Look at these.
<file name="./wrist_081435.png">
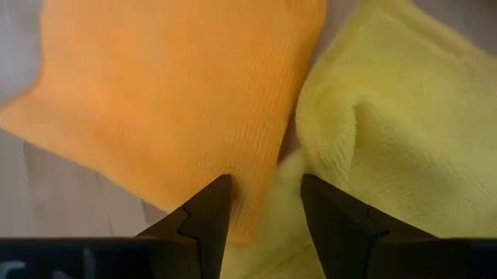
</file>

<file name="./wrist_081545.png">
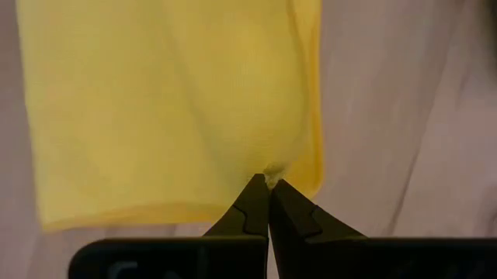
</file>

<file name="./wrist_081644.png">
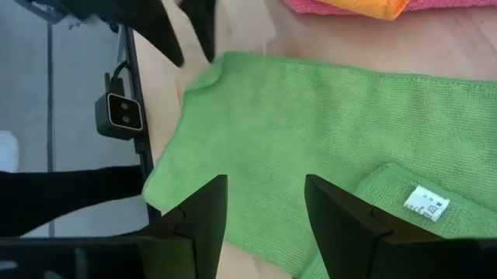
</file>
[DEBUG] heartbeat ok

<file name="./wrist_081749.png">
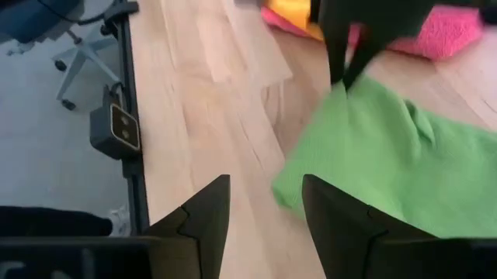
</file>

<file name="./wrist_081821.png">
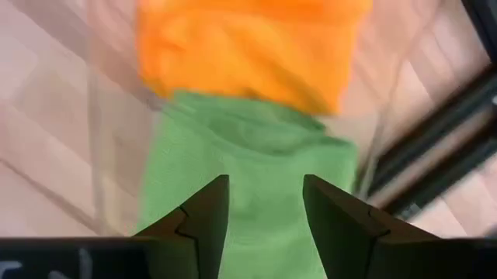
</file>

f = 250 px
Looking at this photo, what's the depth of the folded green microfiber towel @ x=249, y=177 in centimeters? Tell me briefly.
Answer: 23.8 cm or so.
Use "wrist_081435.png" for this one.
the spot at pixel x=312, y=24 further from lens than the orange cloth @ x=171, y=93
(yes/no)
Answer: no
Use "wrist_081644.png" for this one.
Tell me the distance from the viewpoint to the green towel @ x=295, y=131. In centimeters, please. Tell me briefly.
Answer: 23.4 cm or so.
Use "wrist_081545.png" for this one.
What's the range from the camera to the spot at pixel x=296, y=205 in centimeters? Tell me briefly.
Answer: Roughly 7.5 cm from the viewpoint.
